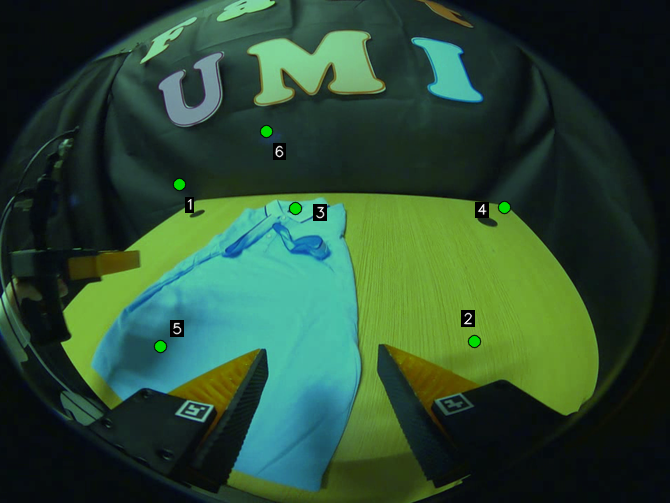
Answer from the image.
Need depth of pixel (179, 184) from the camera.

It's roughly 649 mm from the lens.

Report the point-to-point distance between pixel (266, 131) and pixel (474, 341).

Around 707 mm.

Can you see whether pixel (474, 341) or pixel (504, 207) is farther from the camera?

The more distant is pixel (504, 207).

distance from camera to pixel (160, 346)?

Around 208 mm.

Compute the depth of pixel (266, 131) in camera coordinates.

It's 540 mm away.

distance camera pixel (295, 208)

About 571 mm.

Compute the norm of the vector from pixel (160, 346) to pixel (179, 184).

About 704 mm, straight-line.

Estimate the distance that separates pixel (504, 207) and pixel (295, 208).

Just about 613 mm.

